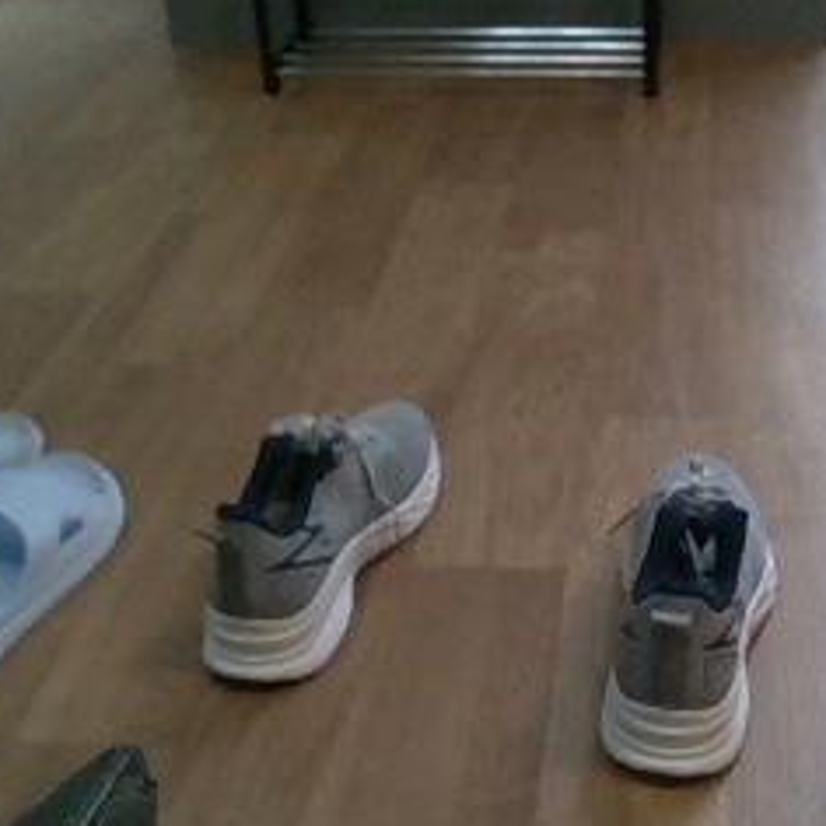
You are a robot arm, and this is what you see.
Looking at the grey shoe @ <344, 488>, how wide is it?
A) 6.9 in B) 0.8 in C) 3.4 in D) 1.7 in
C)
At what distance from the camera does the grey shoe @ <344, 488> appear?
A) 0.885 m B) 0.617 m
A)
